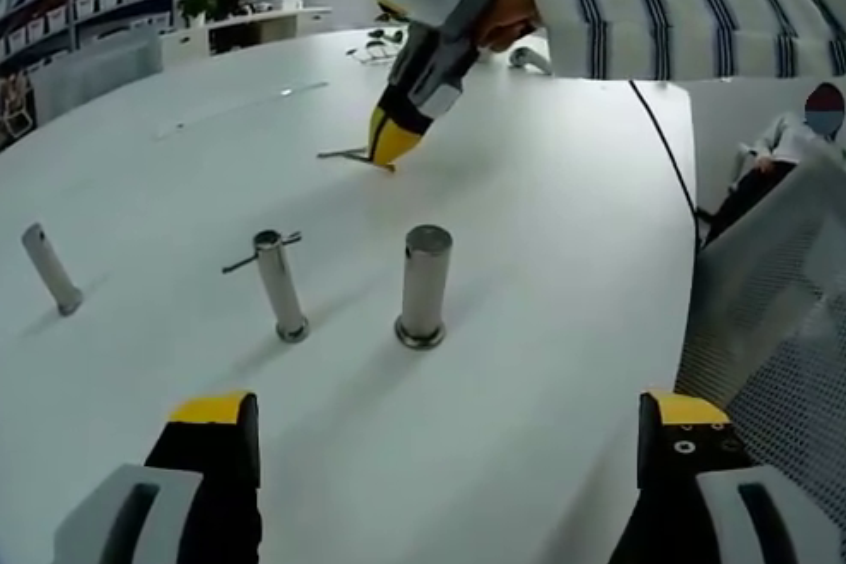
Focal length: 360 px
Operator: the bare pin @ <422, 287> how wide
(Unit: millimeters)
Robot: 18mm
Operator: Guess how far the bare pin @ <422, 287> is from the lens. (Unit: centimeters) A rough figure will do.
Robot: 16cm
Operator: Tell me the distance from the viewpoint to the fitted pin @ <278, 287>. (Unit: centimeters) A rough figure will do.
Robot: 15cm
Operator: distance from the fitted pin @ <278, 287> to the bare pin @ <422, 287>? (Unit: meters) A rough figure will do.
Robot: 0.07m
